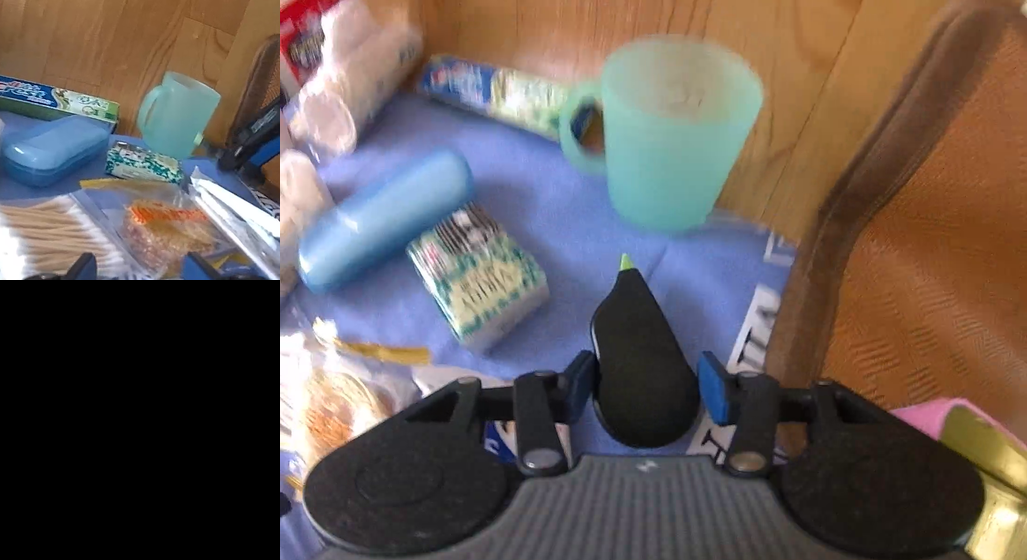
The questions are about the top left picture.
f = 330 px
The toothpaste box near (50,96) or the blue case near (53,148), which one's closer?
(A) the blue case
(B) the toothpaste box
(A) the blue case
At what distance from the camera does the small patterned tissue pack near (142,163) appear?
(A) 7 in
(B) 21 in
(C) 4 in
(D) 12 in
(D) 12 in
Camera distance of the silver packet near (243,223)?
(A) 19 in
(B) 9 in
(B) 9 in
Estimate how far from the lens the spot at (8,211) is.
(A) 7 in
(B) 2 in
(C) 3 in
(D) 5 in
(A) 7 in
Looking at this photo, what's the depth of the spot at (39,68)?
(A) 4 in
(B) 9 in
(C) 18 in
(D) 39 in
(C) 18 in
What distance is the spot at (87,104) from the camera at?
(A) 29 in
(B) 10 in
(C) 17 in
(C) 17 in
